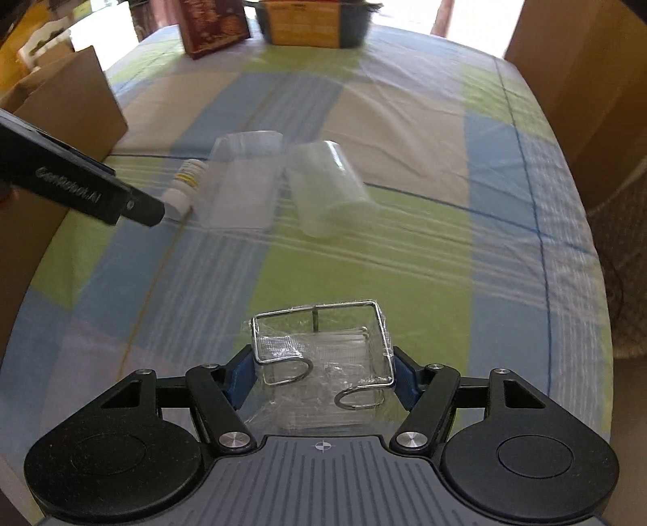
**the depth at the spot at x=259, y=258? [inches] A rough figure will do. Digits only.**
8

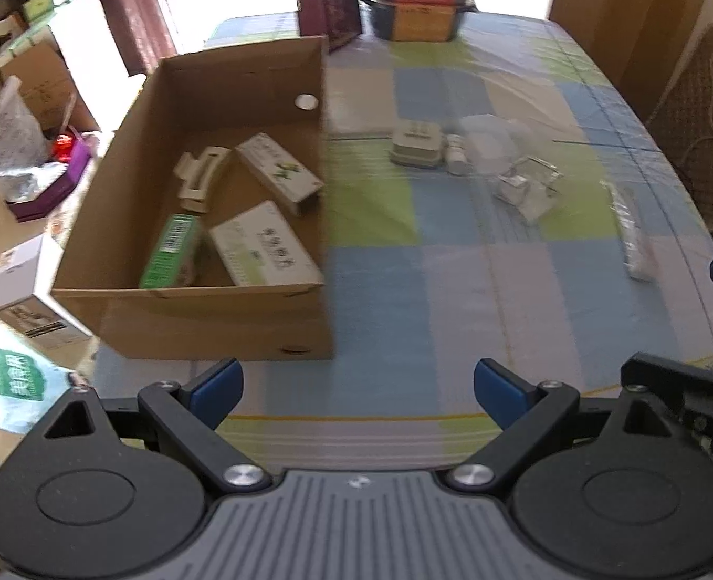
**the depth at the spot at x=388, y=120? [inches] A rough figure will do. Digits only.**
19

